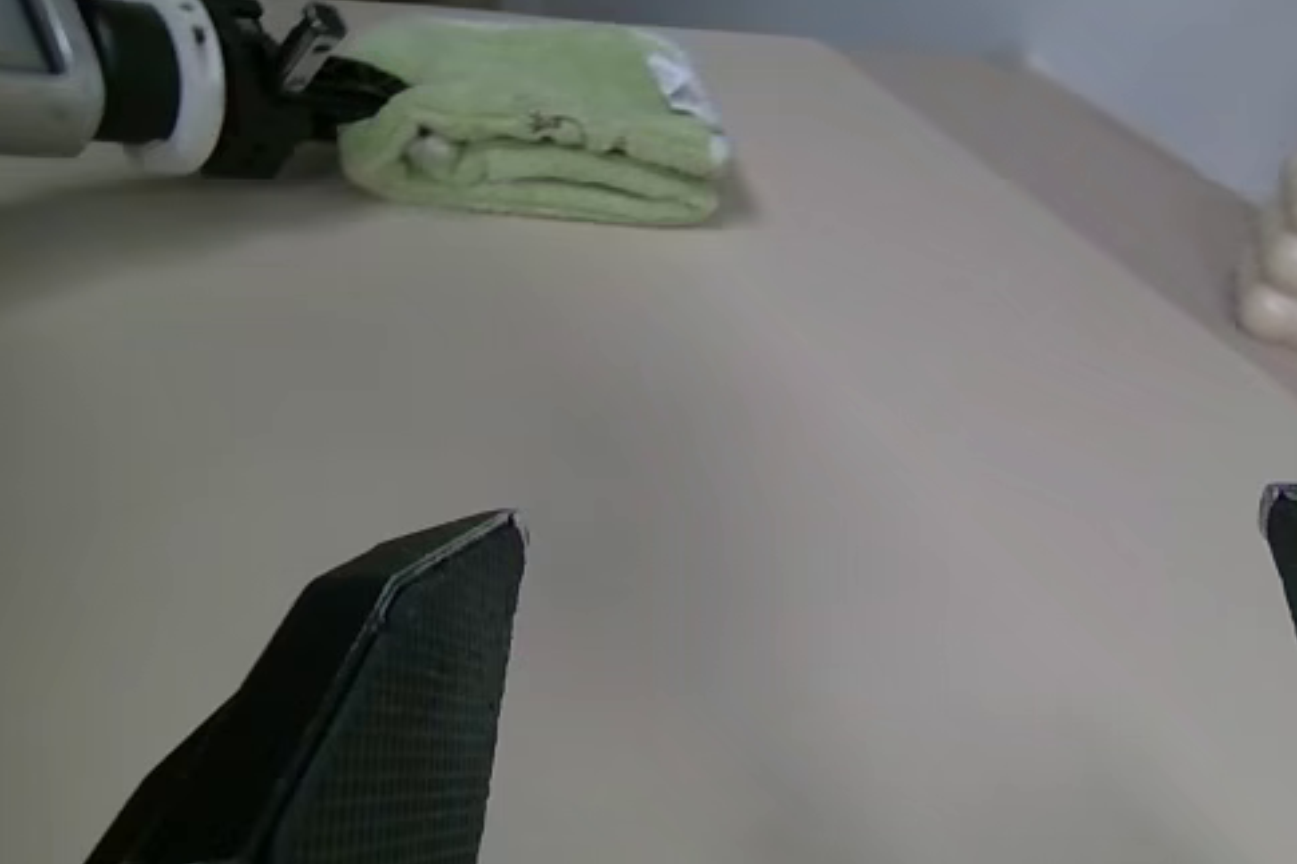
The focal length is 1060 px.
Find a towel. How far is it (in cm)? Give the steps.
Location: (530, 116)
Edge pixels: (383, 105), (722, 134)
Apparent size = √((722 - 383)² + (134 - 105)²) = 340 px
Real size ≈ 14.1 cm
Depth = focal length · real size / apparent size = 1060 · 14.1 / 340 = 44.0 cm
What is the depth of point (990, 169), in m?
0.632
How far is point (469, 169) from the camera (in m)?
0.439
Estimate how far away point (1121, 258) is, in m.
0.568
